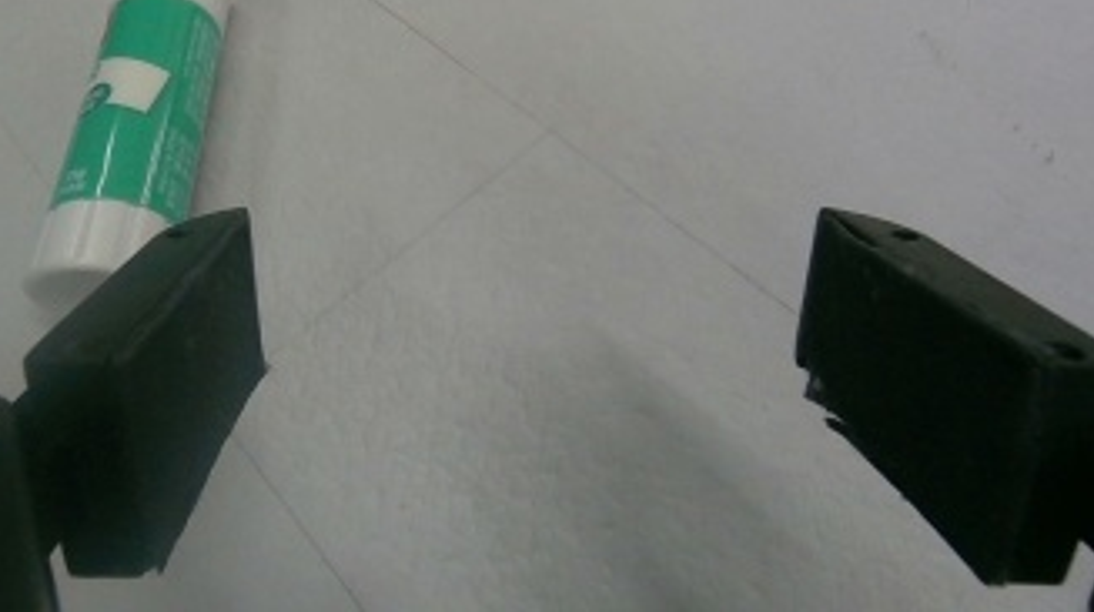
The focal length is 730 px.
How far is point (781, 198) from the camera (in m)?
0.16
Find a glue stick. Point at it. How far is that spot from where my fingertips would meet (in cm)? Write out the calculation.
Where the fingertips would meet: pixel (521, 252), depth ≈ 11.2 cm
Glue stick: pixel (122, 195), depth ≈ 13.4 cm
Ahead = object depth - fingertip depth = 13.4 - 11.2 = 2.2 cm
Right of the fingertips ≈ -7.2 cm
Down from the fingertips ≈ -0.9 cm
Total distance = √(ahead² + right² + down²) = √(2.2² + (-7.2)² + (-0.9)²) = 7.6 cm
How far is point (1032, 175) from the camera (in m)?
0.16
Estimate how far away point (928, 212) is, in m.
0.15
